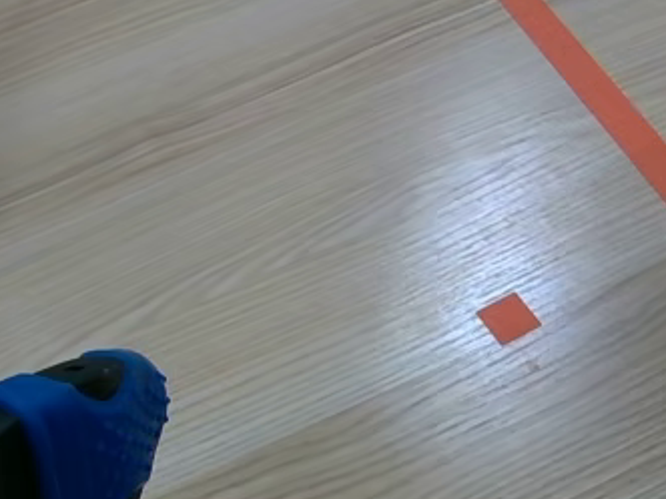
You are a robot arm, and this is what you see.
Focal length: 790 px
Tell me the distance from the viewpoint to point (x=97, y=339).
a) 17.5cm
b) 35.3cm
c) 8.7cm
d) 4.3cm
b)
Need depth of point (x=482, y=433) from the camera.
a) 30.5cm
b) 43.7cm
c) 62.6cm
a)
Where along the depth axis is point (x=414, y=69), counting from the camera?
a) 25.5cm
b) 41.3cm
b)
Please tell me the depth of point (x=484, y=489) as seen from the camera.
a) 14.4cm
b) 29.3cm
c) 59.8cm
b)
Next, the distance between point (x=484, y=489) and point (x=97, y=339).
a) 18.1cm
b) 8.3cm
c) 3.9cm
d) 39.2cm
a)
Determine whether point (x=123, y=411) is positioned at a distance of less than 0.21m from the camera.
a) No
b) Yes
b)
